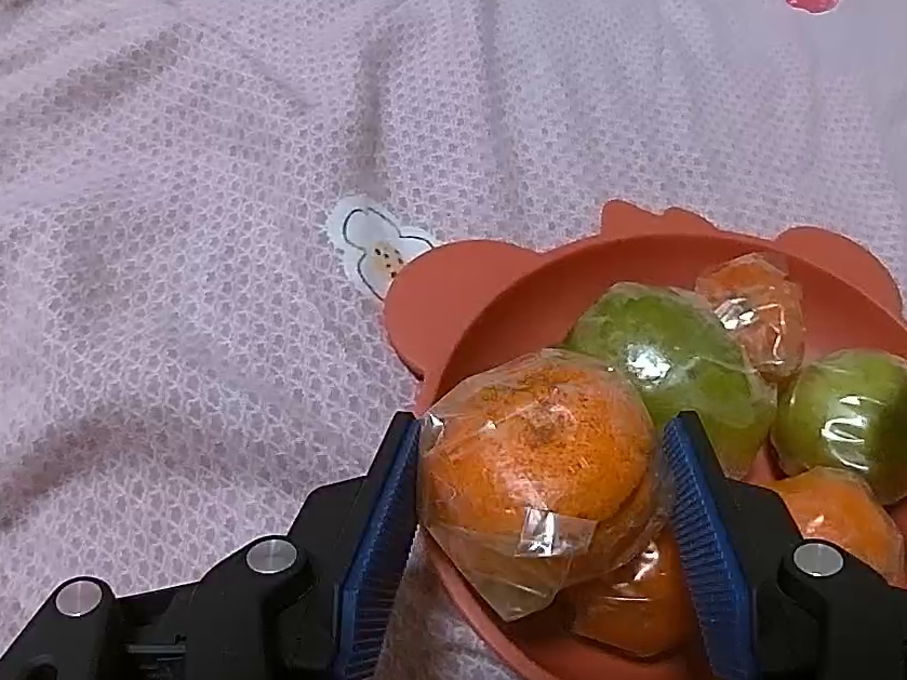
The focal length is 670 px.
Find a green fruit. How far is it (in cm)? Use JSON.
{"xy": [664, 340], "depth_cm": 14.2}
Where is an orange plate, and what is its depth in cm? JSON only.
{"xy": [466, 306], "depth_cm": 16.1}
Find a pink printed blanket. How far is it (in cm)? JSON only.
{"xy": [64, 159], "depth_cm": 15.8}
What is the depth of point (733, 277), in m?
0.18
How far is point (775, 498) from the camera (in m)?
0.09
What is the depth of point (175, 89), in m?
0.18
